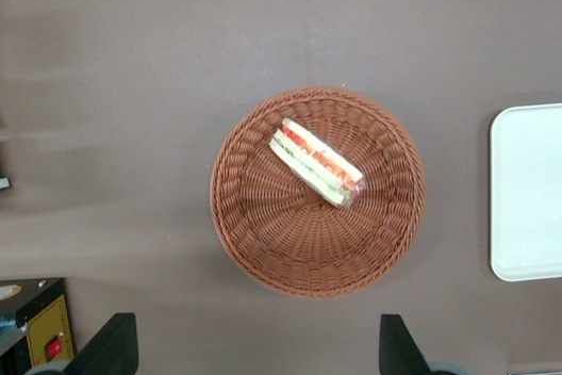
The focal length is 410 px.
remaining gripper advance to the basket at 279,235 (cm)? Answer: 43.9 cm along the approach axis.
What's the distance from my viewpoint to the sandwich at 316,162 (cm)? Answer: Depth: 51.0 cm.
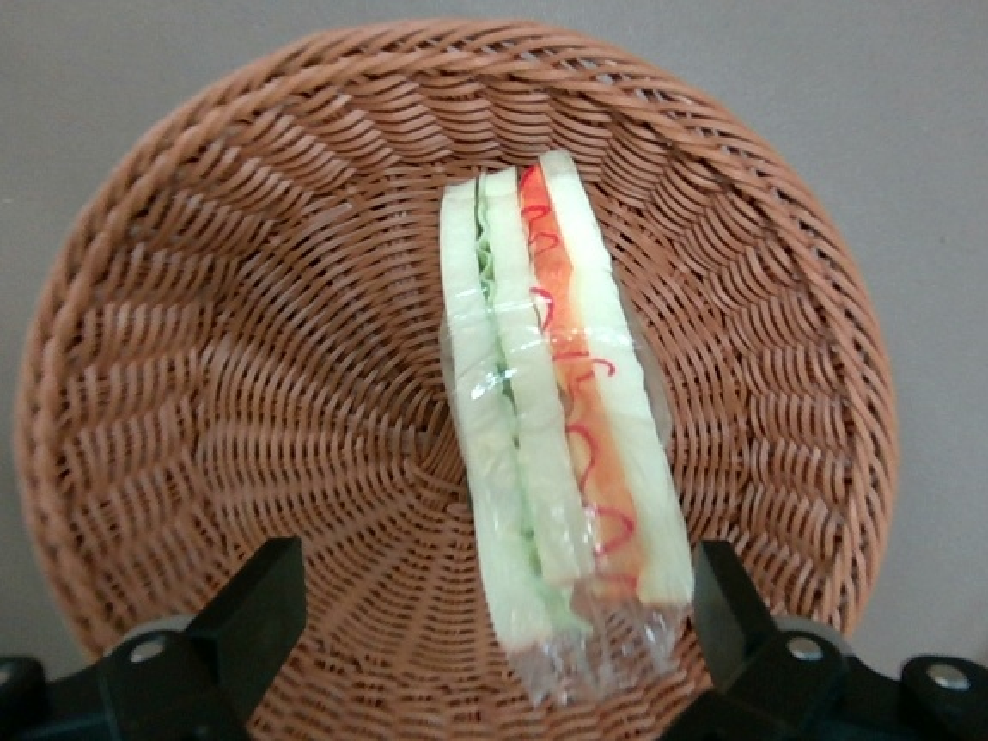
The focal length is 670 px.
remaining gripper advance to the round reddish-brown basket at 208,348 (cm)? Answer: 10.0 cm along the approach axis.
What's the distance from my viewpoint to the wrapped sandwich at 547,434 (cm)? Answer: Depth: 16.3 cm.
